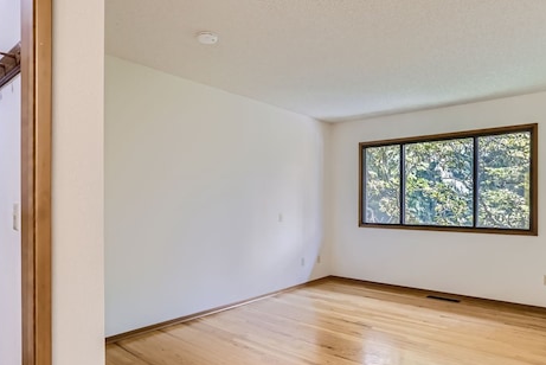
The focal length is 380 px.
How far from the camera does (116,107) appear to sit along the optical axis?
3.20m

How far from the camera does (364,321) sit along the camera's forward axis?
12.0 ft

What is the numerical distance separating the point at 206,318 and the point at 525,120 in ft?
13.4

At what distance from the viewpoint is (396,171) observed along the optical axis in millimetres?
5319

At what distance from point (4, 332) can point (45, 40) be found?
121cm

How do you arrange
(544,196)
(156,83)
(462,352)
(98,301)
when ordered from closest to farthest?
(98,301)
(462,352)
(156,83)
(544,196)

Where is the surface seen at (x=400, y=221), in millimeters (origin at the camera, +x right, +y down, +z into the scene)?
(1769, 542, 5218)

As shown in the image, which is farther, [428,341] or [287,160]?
[287,160]

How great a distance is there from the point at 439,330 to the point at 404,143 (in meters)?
2.62

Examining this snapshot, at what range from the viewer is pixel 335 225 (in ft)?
19.2

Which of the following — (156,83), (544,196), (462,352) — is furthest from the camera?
(544,196)

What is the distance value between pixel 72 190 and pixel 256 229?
3.27 metres

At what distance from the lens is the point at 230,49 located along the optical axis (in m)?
3.04

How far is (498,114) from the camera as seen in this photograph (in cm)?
448

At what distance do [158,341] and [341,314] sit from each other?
1.88 metres

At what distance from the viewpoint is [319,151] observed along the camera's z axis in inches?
224

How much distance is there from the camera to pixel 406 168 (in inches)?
206

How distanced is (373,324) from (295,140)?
2.63m

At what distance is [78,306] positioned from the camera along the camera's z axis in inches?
52.5

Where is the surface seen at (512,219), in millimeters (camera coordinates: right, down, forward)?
(2763, 439, 4374)

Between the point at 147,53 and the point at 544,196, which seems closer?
the point at 147,53

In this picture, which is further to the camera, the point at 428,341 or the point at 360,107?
the point at 360,107

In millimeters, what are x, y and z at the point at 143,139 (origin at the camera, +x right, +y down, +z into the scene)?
(-1157, -381, 3381)
